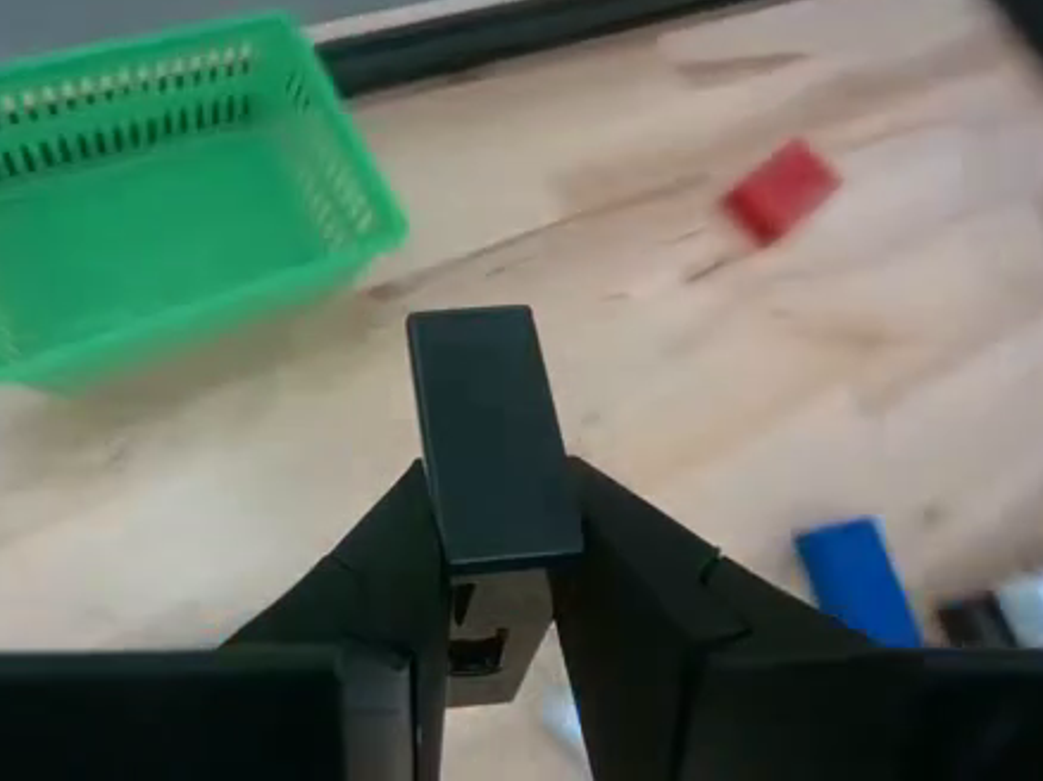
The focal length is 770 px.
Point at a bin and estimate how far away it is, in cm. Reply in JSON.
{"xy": [132, 198], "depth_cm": 32.1}
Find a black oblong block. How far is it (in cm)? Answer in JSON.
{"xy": [489, 439], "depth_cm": 9.0}
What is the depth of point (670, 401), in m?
0.357
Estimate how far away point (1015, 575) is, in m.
0.372
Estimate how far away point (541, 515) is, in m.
0.086
